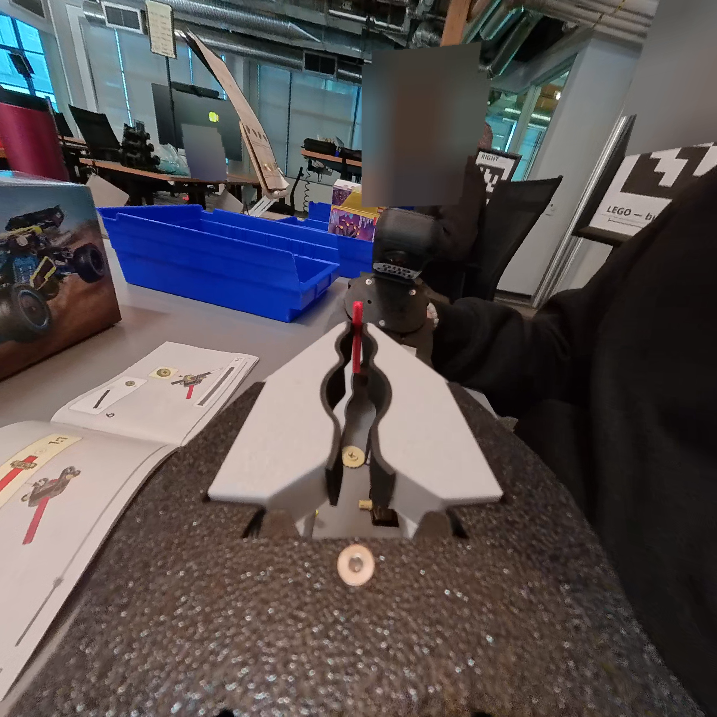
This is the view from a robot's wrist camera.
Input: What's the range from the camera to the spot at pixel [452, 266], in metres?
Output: around 1.069m
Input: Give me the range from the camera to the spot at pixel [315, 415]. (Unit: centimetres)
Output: around 8.4cm
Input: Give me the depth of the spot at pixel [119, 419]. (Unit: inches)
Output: around 9.0in
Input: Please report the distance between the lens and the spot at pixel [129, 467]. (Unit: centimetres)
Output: around 17.7cm
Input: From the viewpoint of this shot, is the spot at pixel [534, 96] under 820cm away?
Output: yes
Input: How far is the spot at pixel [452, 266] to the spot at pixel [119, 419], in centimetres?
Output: around 105.5cm
